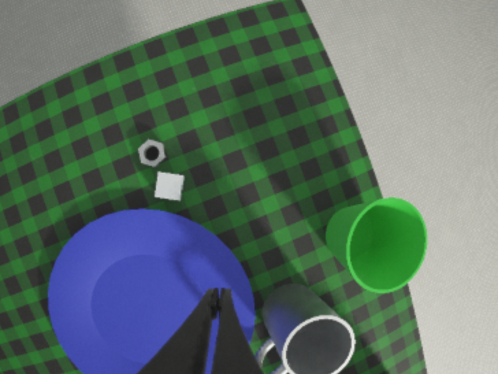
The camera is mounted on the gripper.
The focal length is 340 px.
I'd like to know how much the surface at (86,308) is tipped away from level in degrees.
about 16°
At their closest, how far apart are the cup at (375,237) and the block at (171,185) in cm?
about 16 cm
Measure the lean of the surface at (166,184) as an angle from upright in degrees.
about 90°
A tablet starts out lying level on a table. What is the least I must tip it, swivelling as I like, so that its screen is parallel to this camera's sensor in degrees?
about 8°
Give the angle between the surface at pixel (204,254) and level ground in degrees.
about 10°
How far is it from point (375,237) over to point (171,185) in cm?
about 24 cm
